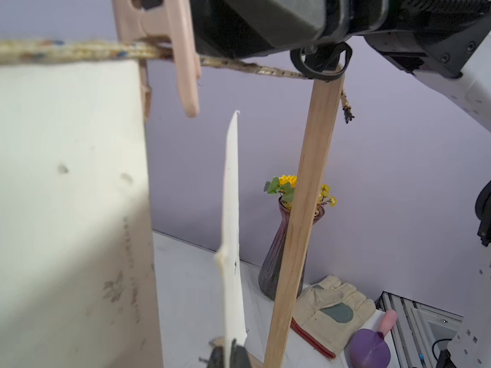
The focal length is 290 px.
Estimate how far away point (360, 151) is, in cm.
64.9
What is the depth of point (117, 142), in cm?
8.7
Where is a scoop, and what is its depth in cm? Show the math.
Location: (368, 354)
Edges: (350, 339), (388, 345)
Apparent span = √((388 - 350)² + (345 - 339)²) = 38 px
True span ≈ 7.5 cm
Distance from the camera = focal length · true span / apparent span = 290 · 7.5 / 38 = 57.2 cm
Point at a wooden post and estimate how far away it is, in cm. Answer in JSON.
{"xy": [322, 113], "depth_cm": 30.6}
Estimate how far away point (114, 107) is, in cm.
8.4
